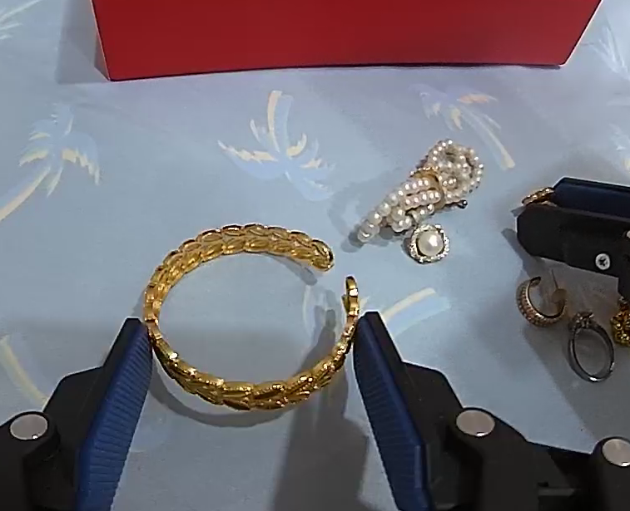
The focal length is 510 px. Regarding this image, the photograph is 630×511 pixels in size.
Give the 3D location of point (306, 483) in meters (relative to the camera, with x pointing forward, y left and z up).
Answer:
(0.119, 0.001, -0.057)

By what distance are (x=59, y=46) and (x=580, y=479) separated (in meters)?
0.25

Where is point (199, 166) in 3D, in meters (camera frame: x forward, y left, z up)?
(0.174, 0.040, 0.031)

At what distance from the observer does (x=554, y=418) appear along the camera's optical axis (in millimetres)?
137

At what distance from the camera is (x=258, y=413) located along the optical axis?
0.13m

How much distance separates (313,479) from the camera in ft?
0.39

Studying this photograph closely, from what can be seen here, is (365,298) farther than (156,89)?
No

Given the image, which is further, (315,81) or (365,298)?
(315,81)

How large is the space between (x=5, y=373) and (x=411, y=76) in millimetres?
201

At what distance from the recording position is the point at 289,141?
0.613 feet

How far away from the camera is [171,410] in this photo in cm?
12.4

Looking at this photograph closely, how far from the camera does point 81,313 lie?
0.13 m

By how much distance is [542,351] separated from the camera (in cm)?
15.1

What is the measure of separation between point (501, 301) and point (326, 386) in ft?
0.21

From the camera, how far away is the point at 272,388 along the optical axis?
0.394ft

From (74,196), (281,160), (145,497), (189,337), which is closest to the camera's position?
(145,497)

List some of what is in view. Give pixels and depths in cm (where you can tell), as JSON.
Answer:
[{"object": "hoop earring", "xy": [540, 303]}, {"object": "red box", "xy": [332, 33], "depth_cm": 19.9}, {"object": "gold cuff bangle", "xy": [240, 390]}, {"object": "silver ring", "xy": [590, 357]}]

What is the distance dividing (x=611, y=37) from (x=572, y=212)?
22.4 centimetres
